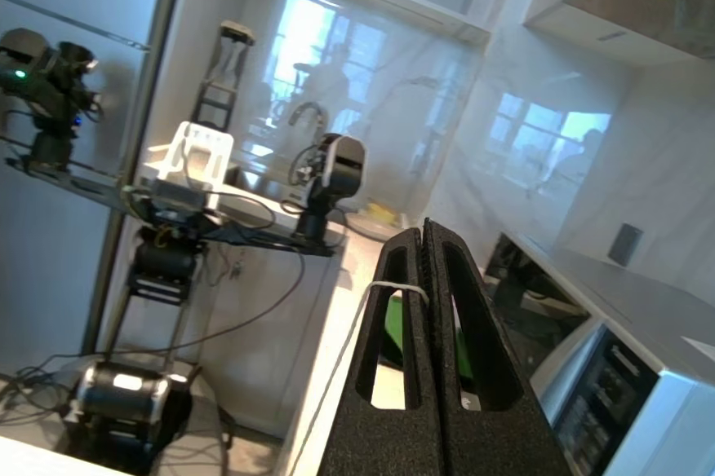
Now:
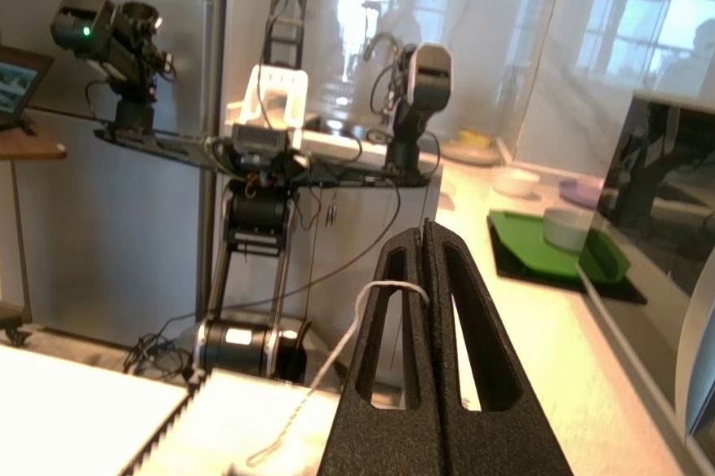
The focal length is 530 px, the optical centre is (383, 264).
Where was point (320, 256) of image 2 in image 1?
[220, 308]
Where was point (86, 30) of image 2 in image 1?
[19, 73]
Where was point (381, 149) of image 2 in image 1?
[293, 218]
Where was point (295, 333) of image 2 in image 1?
[184, 378]
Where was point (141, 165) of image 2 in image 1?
[48, 196]
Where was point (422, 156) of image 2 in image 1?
[330, 227]
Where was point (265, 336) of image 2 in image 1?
[155, 384]
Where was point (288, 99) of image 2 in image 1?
[211, 156]
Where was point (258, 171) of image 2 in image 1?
[171, 224]
